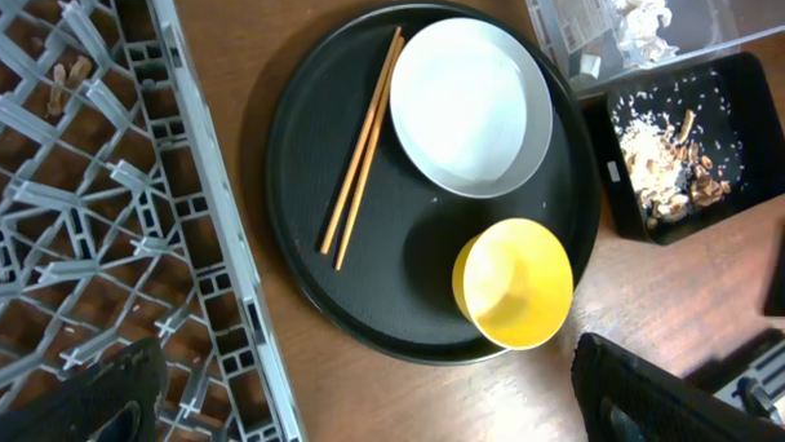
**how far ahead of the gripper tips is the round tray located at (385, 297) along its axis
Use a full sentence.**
Ignoring sideways offset, the round tray located at (385, 297) is ahead of the fingertips along the approach axis by 252 millimeters.

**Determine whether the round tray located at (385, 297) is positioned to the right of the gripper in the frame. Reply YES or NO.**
YES

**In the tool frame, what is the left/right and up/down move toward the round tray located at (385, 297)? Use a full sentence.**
The alignment correction needed for the round tray located at (385, 297) in the tool frame is 12 millimeters to the right and 178 millimeters down.

